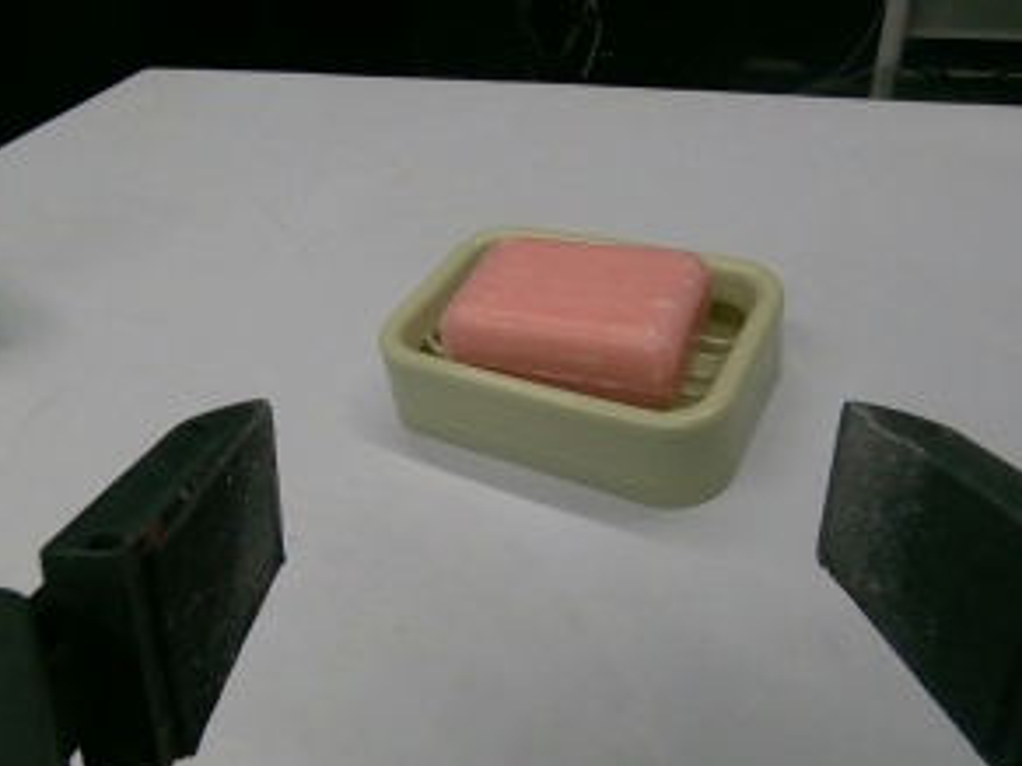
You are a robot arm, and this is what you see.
The overall length of the soap works out to 8 cm.
